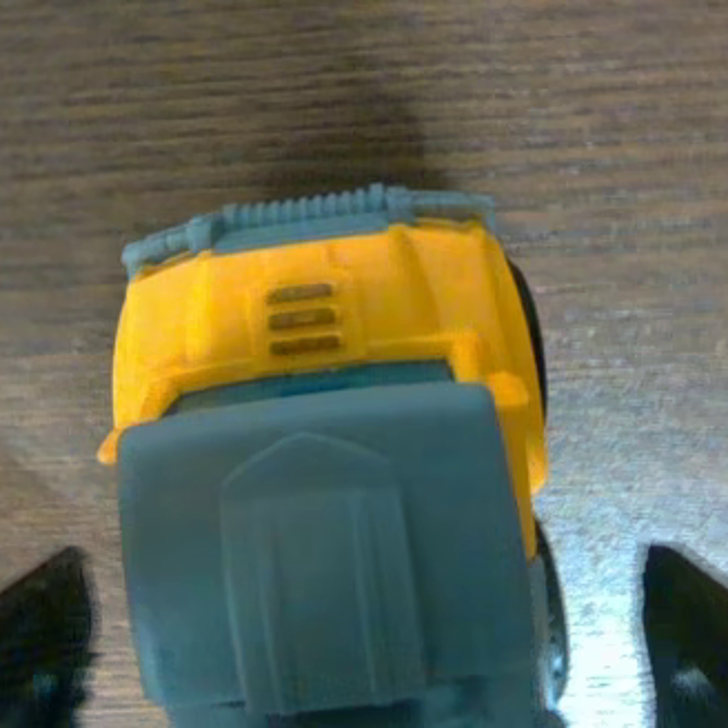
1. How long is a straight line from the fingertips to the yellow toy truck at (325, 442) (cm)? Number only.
3.5
